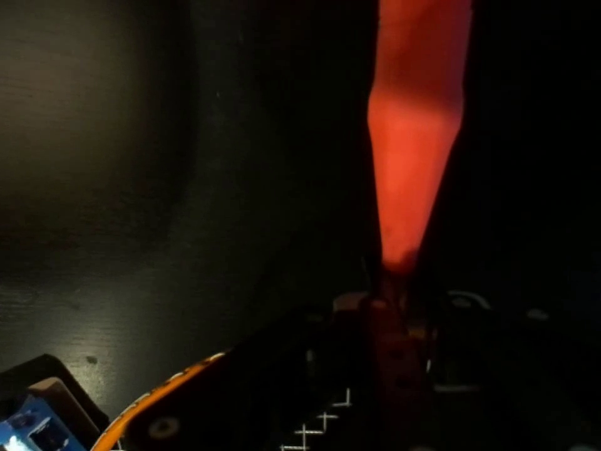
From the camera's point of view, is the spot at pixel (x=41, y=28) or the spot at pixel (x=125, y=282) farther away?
The spot at pixel (x=125, y=282)
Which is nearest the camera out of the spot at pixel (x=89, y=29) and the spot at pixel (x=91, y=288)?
The spot at pixel (x=89, y=29)
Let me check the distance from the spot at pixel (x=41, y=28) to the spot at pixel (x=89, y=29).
30 millimetres
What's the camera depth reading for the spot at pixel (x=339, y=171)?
354 millimetres
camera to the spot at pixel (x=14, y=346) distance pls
378 millimetres
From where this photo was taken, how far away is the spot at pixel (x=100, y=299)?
372 millimetres
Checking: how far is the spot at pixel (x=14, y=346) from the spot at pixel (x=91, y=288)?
82 millimetres
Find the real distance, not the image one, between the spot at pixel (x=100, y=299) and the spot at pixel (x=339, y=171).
217 millimetres
